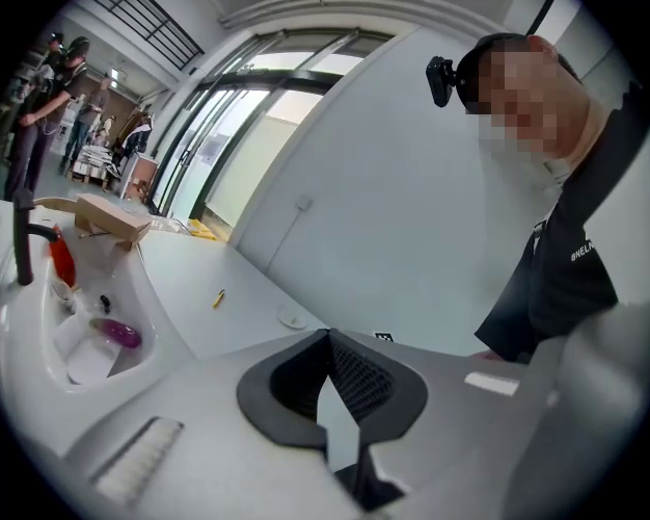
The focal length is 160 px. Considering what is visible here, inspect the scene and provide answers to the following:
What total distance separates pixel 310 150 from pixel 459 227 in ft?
3.400

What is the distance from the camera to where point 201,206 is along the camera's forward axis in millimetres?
1404

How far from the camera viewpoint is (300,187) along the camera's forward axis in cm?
90.3

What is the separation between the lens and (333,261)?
34.79 inches

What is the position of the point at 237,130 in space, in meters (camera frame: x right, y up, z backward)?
(-0.931, 1.367, -1.235)

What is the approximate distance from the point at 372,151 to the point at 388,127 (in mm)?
237

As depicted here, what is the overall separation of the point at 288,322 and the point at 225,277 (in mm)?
339

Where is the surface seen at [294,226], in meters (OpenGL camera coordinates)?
(-0.184, 0.203, -0.918)

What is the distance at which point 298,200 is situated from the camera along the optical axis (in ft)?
2.957

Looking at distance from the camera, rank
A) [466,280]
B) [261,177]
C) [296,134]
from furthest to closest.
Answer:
[261,177]
[296,134]
[466,280]

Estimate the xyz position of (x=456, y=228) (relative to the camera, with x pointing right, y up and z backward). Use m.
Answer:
(0.775, 0.183, -0.755)

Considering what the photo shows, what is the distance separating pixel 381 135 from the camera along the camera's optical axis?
0.803 metres

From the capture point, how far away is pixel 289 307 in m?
0.727

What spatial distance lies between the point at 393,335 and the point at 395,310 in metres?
0.157

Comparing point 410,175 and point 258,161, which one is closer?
point 410,175

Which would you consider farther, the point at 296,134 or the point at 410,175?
the point at 296,134

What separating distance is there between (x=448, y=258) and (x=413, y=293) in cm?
29.2

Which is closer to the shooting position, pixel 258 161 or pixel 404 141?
pixel 404 141

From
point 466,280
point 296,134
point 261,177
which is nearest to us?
point 466,280

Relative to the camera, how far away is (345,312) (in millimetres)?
878

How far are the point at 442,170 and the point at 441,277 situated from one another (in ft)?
2.157

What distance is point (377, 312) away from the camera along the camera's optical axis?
0.848 m

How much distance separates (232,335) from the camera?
1.283 ft
